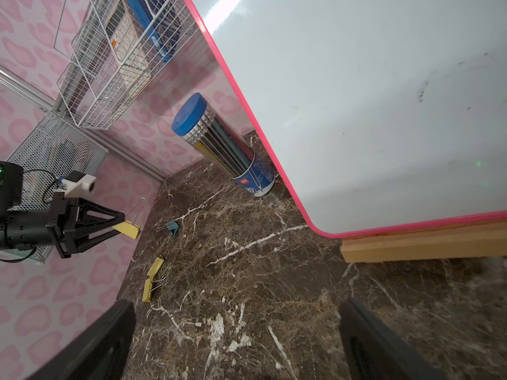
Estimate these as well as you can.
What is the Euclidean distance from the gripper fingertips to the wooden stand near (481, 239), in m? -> about 0.193 m
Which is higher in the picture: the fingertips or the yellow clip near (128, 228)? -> the yellow clip near (128, 228)
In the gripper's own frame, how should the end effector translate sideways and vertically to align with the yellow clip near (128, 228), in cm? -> left by 20.1 cm and down by 15.3 cm
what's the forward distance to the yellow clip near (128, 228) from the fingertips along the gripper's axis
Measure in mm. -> about 267 mm
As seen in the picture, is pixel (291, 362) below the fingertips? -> yes
